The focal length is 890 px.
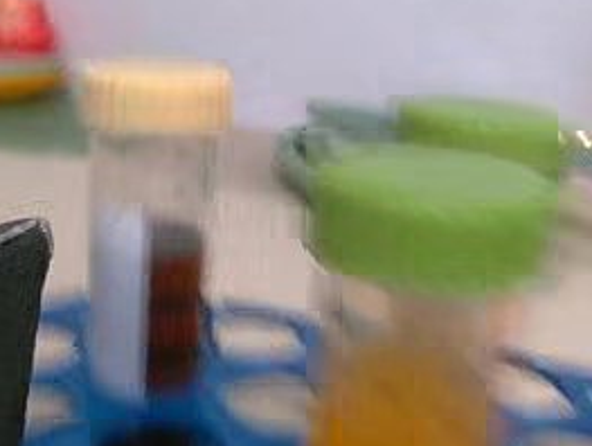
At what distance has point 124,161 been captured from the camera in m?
0.202

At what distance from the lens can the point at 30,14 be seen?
771 mm

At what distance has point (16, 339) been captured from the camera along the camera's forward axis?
0.306 ft

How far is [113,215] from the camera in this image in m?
0.208

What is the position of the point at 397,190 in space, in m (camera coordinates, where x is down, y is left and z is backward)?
(-0.004, -0.013, -0.112)

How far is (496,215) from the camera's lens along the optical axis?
108 millimetres

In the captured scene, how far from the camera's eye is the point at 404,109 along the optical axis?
0.623 feet

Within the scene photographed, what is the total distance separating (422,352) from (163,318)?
109mm

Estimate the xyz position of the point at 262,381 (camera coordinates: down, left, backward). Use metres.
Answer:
(0.043, 0.009, -0.243)

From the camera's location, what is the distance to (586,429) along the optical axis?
0.729 ft

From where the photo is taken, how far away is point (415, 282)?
0.113 meters

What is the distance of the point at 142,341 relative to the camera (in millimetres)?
217

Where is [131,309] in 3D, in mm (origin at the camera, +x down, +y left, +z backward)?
(21, 40, -215)
